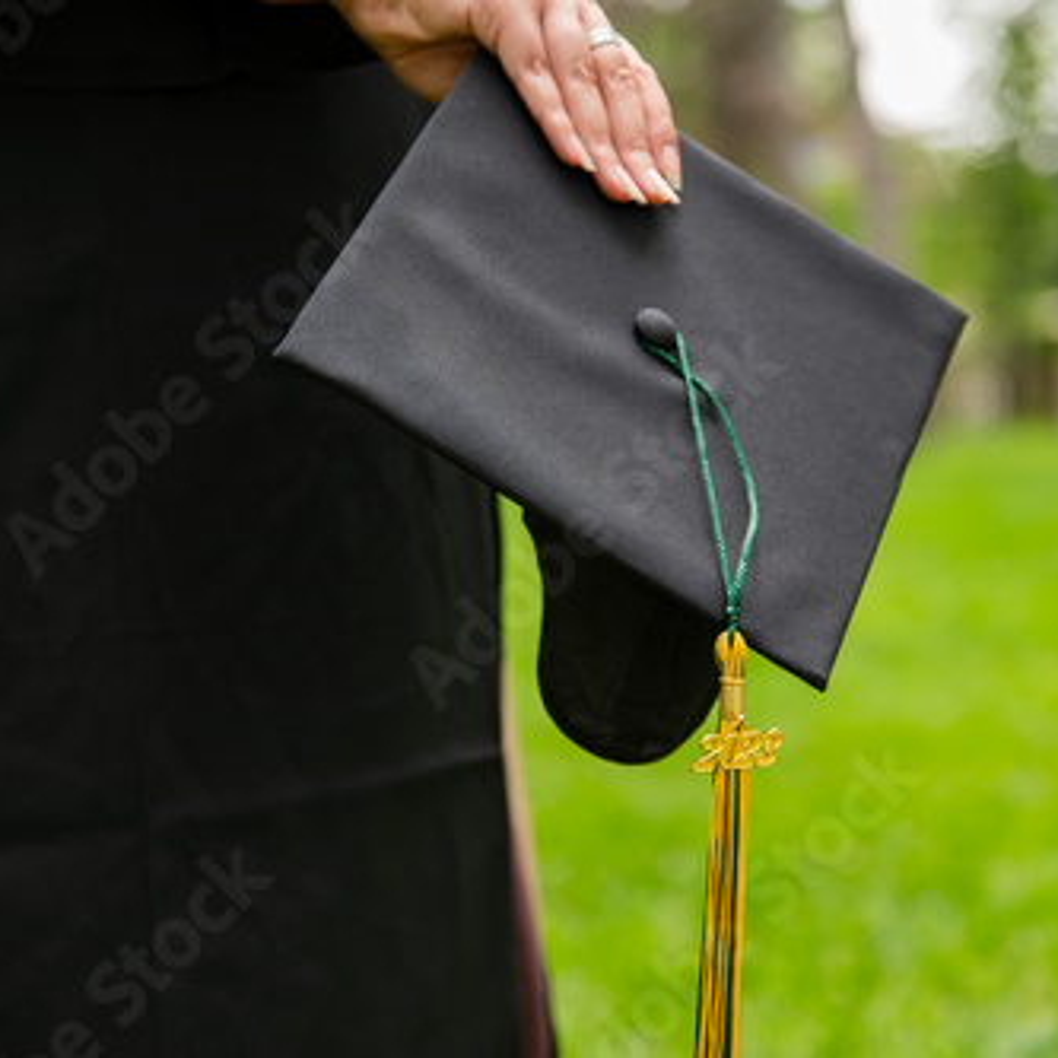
Work out how far the black mortarboard is from the camera's viewpoint. Tell me briefly. 98.1 centimeters, roughly.
Depth to the gold tassel, please. Tell me briefly. It's 97.8 centimeters away.
How far does the camera sit from the spot at pixel (17, 290)? Tell me briefly. Around 99.4 centimeters.
Depth reading at the green cord loop? Tell me briefly. Maybe 98.2 centimeters.
What's the distance from my viewpoint to the spot at pixel (455, 430)? Tell me briefly. The camera is 94.2 centimeters from the spot at pixel (455, 430).
Tell me how far it is between the green cord loop near (706, 474) and the gold tassel near (729, 849). Tell me briefly. Estimated: 14.5 centimeters.
The spot at pixel (598, 195) — depth? Tell me briefly. Roughly 100.6 centimeters.
What is the distance between the camera and the spot at pixel (7, 605)? Tell me briefly. It's 100.1 centimeters away.
